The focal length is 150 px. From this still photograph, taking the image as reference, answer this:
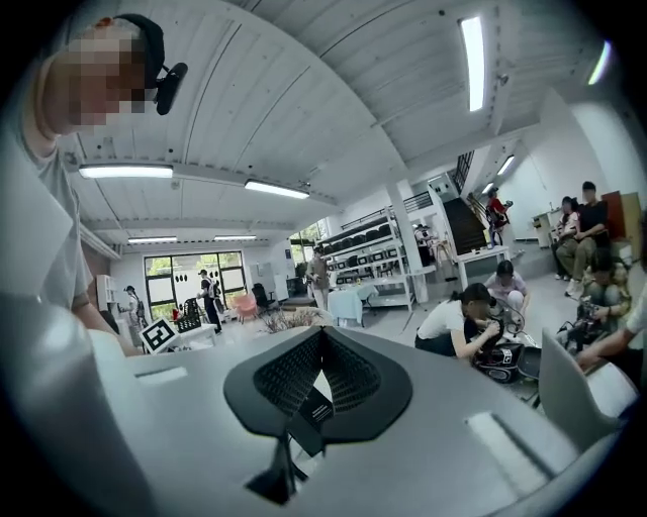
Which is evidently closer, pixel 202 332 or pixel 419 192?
pixel 202 332

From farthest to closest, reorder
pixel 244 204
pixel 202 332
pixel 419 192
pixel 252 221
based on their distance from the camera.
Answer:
1. pixel 419 192
2. pixel 252 221
3. pixel 244 204
4. pixel 202 332

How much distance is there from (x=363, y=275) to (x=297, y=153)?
3.157 m

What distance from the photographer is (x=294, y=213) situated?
4.313 m

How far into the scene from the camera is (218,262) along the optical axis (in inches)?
194.97

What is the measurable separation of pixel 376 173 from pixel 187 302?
3.845m

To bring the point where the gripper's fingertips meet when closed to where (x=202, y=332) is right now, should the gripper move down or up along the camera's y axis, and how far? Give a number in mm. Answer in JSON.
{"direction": "down", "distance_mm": 683}

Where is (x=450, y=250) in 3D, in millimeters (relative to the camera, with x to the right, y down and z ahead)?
(3595, -83, 3652)

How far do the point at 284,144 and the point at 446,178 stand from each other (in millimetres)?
9989

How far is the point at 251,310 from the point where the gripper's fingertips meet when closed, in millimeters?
5221

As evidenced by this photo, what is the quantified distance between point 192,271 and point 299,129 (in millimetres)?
5462

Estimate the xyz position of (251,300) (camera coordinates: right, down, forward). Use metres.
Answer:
(-2.429, 1.551, 4.696)

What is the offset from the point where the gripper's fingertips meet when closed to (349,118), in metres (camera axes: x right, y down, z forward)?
(0.329, -1.803, 1.479)

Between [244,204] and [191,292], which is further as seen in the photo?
[191,292]

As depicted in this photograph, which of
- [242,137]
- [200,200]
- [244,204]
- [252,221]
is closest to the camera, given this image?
[242,137]

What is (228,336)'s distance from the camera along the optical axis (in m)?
3.157

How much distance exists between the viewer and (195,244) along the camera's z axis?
4325 mm

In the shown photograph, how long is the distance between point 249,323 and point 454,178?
34.797 feet

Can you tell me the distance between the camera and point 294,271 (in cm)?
637.7

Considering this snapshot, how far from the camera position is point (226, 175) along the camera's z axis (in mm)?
1965

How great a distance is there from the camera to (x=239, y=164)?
194.1 cm

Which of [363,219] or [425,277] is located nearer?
[425,277]

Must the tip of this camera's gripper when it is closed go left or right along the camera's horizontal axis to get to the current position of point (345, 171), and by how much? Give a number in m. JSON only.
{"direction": "right", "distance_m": 0.420}

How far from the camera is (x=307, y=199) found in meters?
3.357

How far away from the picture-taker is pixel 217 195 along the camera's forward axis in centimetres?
249.2

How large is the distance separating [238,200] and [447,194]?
10.258 metres

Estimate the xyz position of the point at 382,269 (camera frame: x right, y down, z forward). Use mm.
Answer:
(1630, 427, 4116)
